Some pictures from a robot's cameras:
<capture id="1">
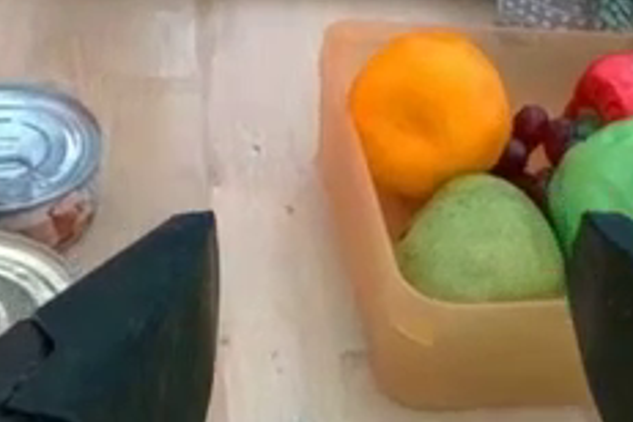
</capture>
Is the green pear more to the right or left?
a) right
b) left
a)
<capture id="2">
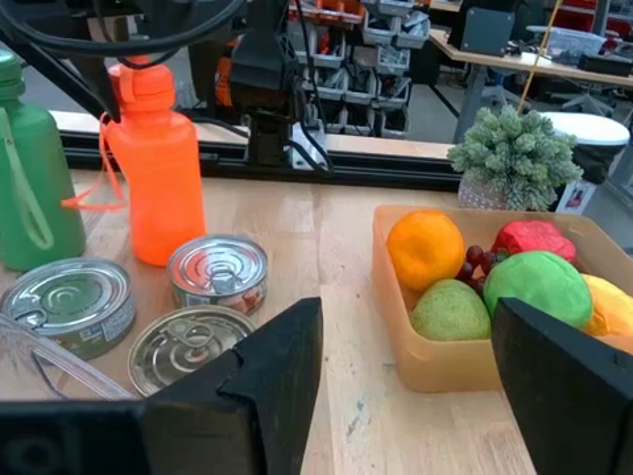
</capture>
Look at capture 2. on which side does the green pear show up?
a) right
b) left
a)
